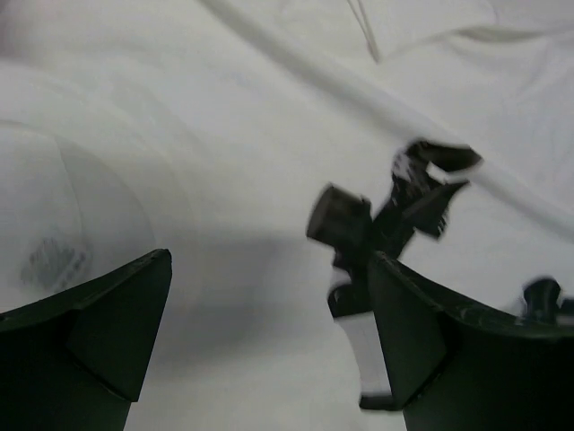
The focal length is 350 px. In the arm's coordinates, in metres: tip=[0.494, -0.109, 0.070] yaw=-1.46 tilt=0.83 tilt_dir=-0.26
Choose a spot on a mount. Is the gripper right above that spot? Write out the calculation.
Mount: at (395, 206)
Spot straight below the gripper: (238, 238)
Error right in the picture ≈ 0.102 m
Error up in the picture ≈ 0.014 m
Picture right, in the arm's axes = (cos(yaw), sin(yaw)) = (cos(-1.46), sin(-1.46)) = (0.111, -0.994)
Picture up, in the arm's axes = (-sin(yaw), cos(yaw)) = (0.994, 0.111)
Move = error right × picture right + error up × picture up = 0.102 × (0.111, -0.994) + 0.014 × (0.994, 0.111) = (0.025, -0.100) m
Goal = tip + move = (0.494, -0.109) + (0.025, -0.100) = (0.519, -0.209) m
Length of the move = √(0.025² + (-0.100)²) = 0.103 m
Lined up (within 0.02 m)? 0.103 ≥ 0.02, so no
